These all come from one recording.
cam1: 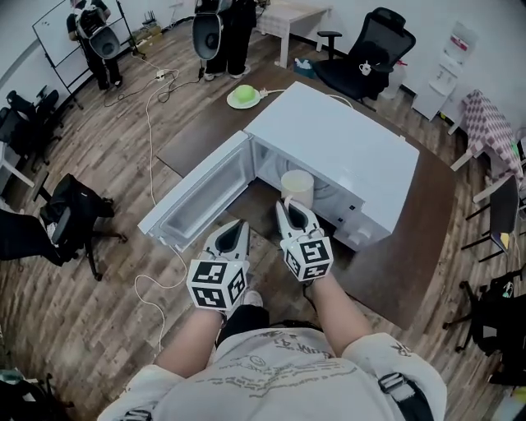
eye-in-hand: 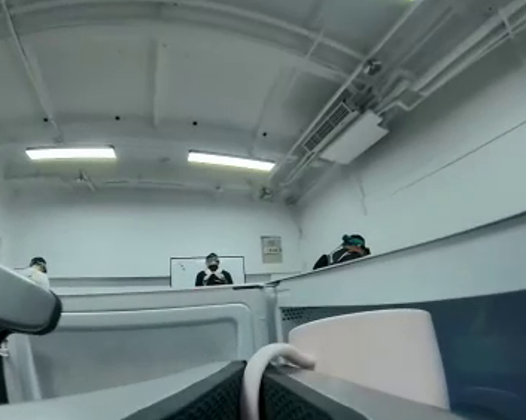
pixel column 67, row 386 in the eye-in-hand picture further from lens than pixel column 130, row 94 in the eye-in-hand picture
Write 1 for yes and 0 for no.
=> 0
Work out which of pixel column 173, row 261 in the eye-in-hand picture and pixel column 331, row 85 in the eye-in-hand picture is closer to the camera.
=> pixel column 331, row 85 in the eye-in-hand picture
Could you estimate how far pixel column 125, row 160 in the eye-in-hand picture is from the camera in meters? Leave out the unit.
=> 3.52
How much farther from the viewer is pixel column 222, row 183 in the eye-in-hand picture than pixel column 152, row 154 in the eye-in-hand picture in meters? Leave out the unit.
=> 0.69
